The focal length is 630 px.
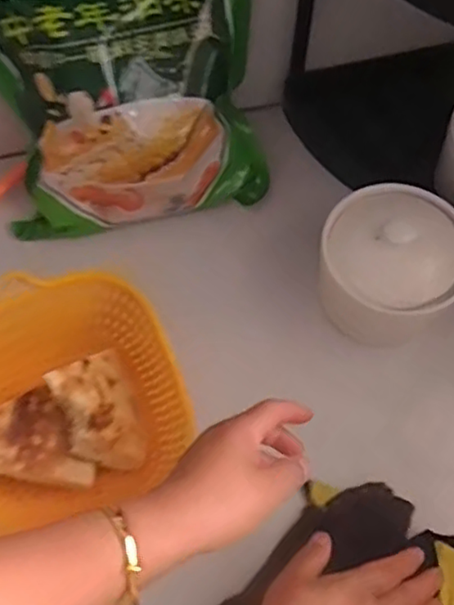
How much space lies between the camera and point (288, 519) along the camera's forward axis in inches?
20.26

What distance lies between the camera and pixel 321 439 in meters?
0.746

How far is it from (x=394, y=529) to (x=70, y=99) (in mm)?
446

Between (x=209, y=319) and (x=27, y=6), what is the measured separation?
347 millimetres

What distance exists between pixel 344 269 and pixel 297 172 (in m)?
0.159

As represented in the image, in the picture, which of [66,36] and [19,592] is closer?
[19,592]

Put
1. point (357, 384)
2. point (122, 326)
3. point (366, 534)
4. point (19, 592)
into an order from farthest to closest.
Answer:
point (357, 384), point (122, 326), point (366, 534), point (19, 592)

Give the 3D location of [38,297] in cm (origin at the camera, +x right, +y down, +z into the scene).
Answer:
(-15.9, -0.4, 53.6)

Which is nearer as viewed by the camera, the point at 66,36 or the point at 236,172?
the point at 66,36

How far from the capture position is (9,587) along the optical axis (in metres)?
0.299

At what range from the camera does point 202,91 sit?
579mm

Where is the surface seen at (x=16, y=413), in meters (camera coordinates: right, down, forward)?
(-0.168, 0.089, 0.510)

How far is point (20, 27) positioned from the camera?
52.0 cm

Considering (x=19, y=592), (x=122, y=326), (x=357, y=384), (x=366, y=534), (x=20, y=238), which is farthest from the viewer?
(x=357, y=384)

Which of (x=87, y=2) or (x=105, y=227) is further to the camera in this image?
(x=105, y=227)

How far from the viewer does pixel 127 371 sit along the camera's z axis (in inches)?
21.62

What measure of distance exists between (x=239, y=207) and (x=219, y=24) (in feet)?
0.579

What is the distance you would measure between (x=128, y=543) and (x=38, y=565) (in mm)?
47

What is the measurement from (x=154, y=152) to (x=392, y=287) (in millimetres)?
241

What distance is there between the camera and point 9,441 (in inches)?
19.68

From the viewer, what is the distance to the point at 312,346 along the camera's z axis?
0.711m

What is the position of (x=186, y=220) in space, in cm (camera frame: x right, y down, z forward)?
(-4.1, -8.4, 64.8)

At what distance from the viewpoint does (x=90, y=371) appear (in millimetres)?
519
